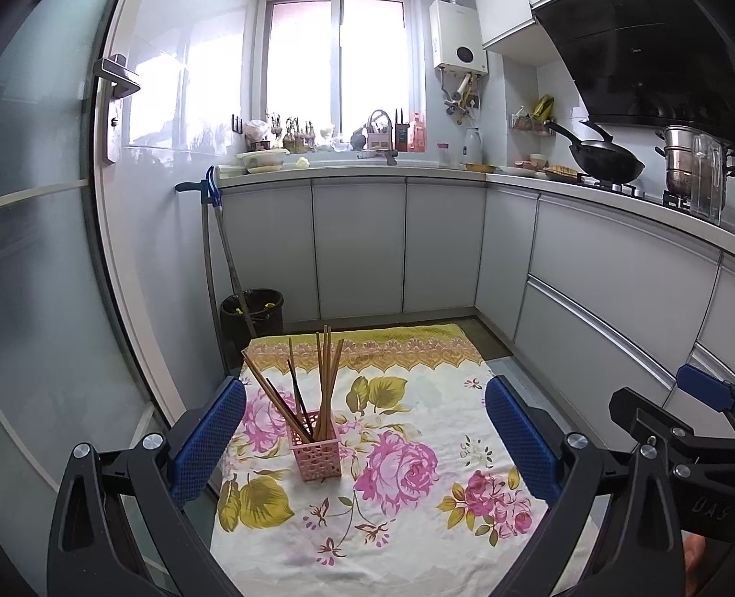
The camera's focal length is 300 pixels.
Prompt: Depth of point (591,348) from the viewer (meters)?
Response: about 0.724 meters

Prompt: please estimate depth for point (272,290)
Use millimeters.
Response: about 1203 millimeters

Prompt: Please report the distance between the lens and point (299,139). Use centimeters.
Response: about 157.1 centimeters

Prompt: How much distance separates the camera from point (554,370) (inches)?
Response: about 35.8 inches

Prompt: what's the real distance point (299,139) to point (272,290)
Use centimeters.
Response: about 100.1 centimeters

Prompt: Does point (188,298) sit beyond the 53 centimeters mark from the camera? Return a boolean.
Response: true

